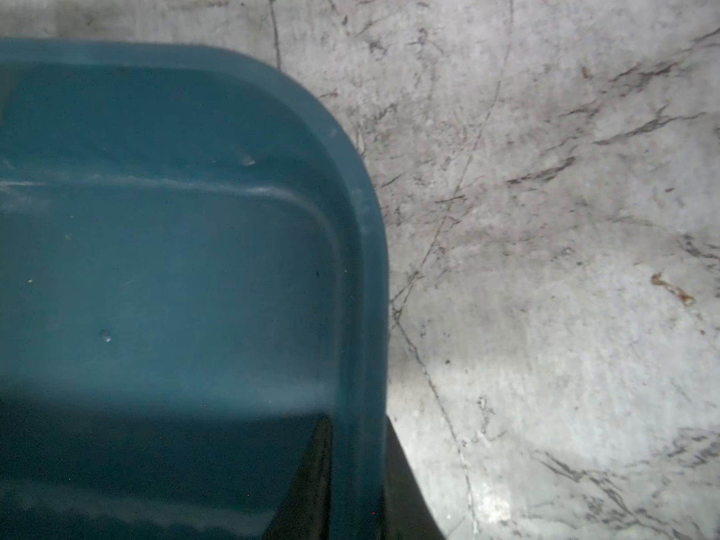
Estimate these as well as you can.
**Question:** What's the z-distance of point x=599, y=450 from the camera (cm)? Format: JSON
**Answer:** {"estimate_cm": 13.0}

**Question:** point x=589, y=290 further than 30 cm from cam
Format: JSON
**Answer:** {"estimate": false}

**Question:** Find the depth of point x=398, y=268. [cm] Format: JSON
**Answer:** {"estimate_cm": 13.4}

